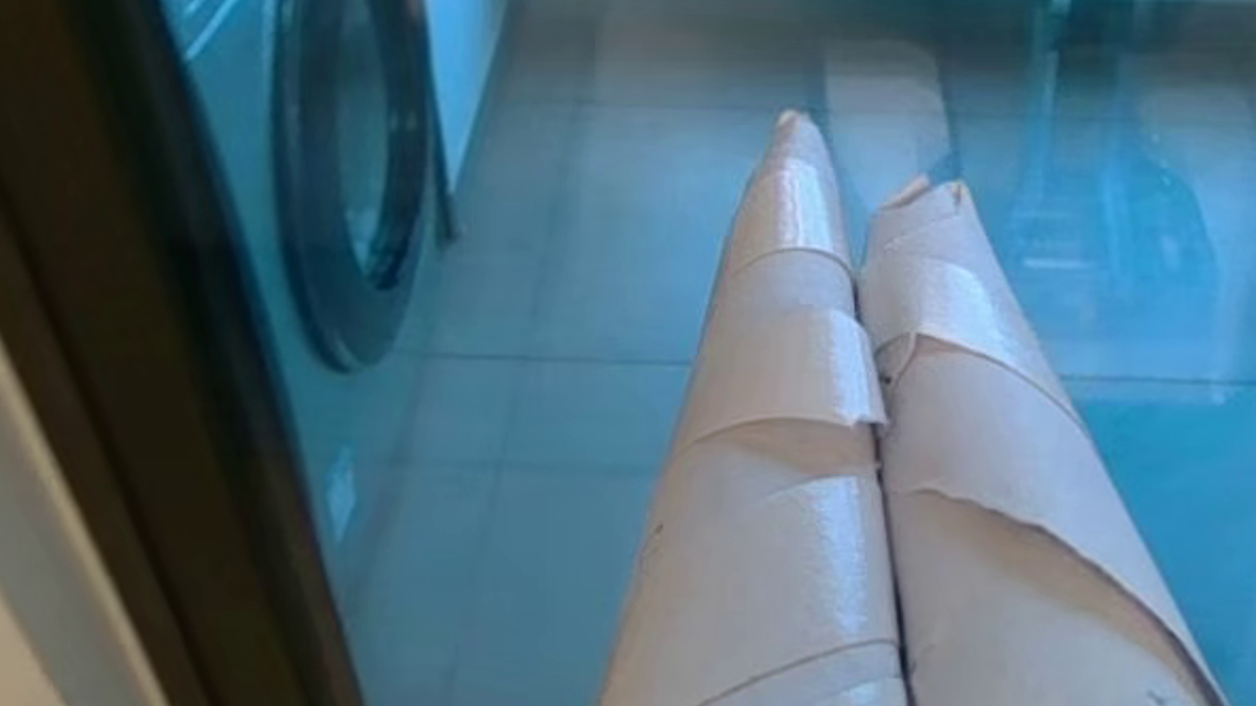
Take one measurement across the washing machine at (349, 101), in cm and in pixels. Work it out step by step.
True span ≈ 12.0 cm
Endpoints: (209, 143), (430, 78)
Span in the image = √((430 − 209)² + (143 − 78)²) = 230 px
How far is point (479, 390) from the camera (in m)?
0.821
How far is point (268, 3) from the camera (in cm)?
64.2
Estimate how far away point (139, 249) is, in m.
0.675
